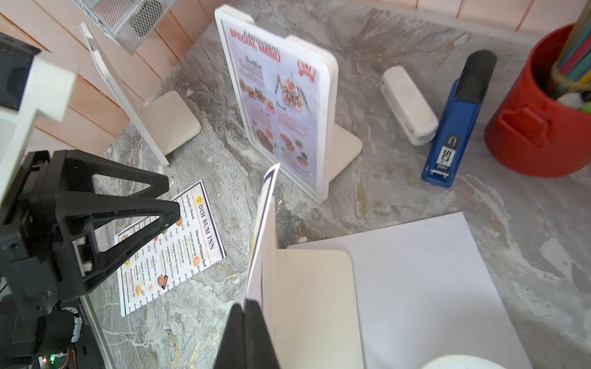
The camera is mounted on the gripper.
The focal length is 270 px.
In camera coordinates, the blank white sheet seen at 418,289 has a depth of 34.1 centimeters.
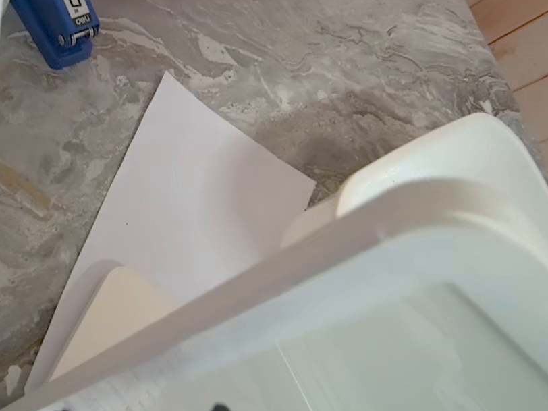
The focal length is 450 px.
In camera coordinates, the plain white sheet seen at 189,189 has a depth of 29.1 centimeters.
